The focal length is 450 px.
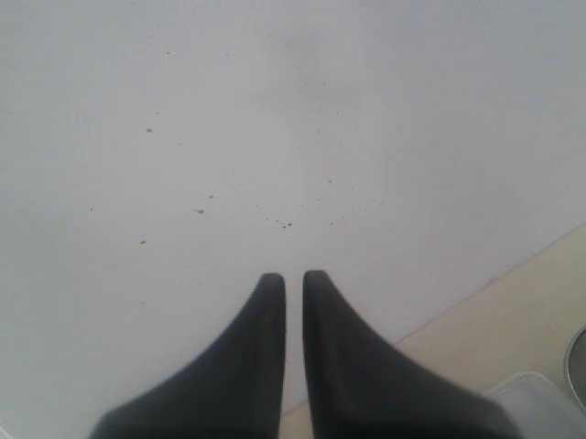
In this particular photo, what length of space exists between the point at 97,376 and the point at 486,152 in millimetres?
699

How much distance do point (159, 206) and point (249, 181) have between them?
13.0 centimetres

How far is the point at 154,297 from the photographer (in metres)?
0.660

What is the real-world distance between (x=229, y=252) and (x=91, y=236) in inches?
7.50

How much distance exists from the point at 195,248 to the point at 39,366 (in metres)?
0.269

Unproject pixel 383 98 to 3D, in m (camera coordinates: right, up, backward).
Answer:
(0.139, 0.152, -0.680)

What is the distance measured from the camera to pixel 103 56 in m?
0.566

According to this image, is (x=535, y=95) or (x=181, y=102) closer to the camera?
(x=181, y=102)

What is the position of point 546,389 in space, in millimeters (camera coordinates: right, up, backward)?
(353, -262, -629)

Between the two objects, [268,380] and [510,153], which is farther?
[510,153]

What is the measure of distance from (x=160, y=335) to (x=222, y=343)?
0.649 m

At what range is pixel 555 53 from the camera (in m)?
0.735

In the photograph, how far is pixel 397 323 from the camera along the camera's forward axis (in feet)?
2.603

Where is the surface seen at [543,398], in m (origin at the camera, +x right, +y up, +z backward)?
(0.345, -0.272, -0.621)

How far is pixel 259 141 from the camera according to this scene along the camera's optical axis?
645mm

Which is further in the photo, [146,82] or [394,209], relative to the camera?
[394,209]

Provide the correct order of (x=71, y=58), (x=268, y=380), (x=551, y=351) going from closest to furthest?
(x=268, y=380) < (x=71, y=58) < (x=551, y=351)

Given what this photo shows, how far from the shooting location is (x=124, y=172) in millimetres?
606

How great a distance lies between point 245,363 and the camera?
0.070 meters

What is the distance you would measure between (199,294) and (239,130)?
254 mm

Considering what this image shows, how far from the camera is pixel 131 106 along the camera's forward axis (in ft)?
1.933

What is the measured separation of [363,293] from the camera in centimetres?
75.9

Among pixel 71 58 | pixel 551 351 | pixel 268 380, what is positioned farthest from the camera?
pixel 551 351
